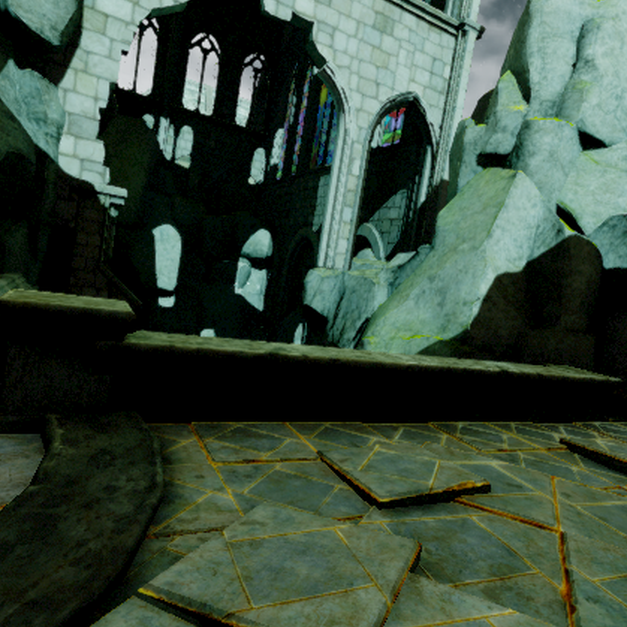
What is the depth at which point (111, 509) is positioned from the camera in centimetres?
268

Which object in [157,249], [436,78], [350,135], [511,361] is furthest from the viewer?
[157,249]

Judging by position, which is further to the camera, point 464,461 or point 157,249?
point 157,249

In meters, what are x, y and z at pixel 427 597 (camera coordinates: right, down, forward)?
(0.55, 1.35, 2.22)

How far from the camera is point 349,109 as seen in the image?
12331 millimetres

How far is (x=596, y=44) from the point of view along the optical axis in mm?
8391

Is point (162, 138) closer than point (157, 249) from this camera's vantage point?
No

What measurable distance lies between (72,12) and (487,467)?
10534 millimetres

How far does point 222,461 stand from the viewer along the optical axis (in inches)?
147

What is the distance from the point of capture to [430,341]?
8.09 metres

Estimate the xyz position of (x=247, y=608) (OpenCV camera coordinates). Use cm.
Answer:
(-27, 125, 204)

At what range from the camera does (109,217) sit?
10.5m

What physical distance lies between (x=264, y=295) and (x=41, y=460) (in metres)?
22.7

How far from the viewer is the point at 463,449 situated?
4.88 metres

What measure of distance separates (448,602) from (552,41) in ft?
32.4

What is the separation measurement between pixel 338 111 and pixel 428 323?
682 cm

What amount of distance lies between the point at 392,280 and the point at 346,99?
17.1 feet

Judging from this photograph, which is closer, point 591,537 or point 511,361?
point 591,537

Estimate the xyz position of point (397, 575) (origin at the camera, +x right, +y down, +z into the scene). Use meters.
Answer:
(0.42, 1.29, 2.32)

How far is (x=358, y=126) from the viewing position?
1253 centimetres

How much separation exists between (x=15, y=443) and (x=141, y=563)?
1867 millimetres

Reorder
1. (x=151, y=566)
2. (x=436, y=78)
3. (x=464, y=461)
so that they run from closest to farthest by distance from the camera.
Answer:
(x=151, y=566) < (x=464, y=461) < (x=436, y=78)

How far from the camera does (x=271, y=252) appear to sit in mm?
24995
